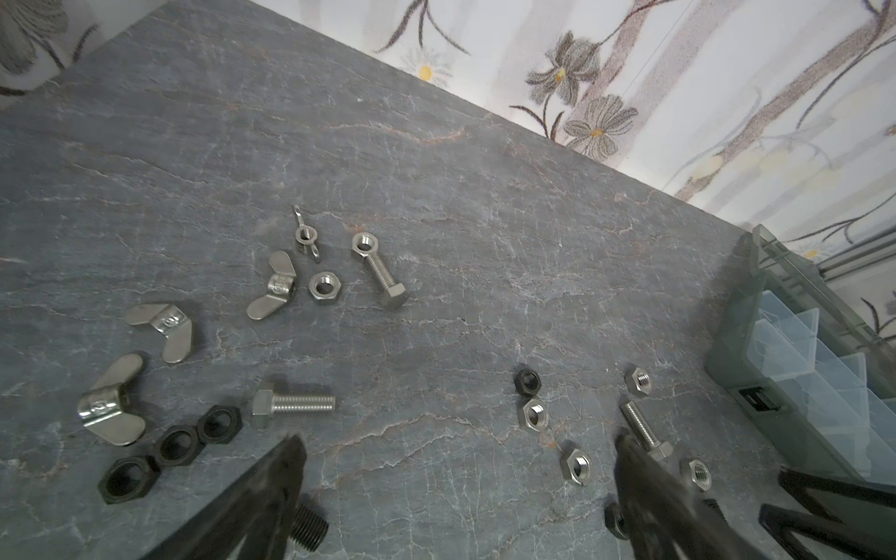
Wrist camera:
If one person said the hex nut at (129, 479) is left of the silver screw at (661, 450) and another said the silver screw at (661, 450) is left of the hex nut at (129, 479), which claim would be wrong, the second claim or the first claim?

the second claim

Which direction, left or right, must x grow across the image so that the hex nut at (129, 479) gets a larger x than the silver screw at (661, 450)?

left

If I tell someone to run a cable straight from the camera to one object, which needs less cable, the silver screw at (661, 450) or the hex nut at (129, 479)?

the hex nut

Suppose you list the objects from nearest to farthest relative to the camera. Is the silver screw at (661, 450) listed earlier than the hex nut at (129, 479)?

no

